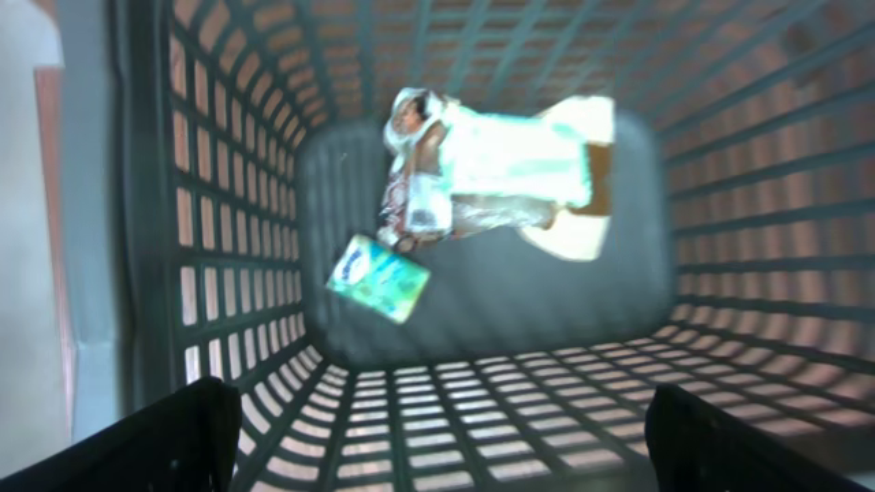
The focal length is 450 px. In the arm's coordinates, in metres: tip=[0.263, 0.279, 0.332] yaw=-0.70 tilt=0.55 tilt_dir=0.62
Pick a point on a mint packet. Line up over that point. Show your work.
Mint packet: pixel (378, 279)
Going straight down, the gripper lands at: (385, 310)
Error right in the image ≈ -0.006 m
Error up in the image ≈ 0.026 m
Image right, in the arm's axes = (cos(yaw), sin(yaw)) = (cos(-0.70), sin(-0.70)) = (0.765, -0.644)
Image up, in the arm's axes = (-sin(yaw), cos(yaw)) = (0.644, 0.765)
Move = error right × image right + error up × image up = -0.006 × (0.765, -0.644) + 0.026 × (0.644, 0.765) = (0.012, 0.024) m
Goal = tip + move = (0.263, 0.279) + (0.012, 0.024) = (0.275, 0.303) m
Distance to move = √(0.012² + 0.024²) = 0.027 m
Already lined up (within 0.02 m)? 0.027 ≥ 0.02, so no
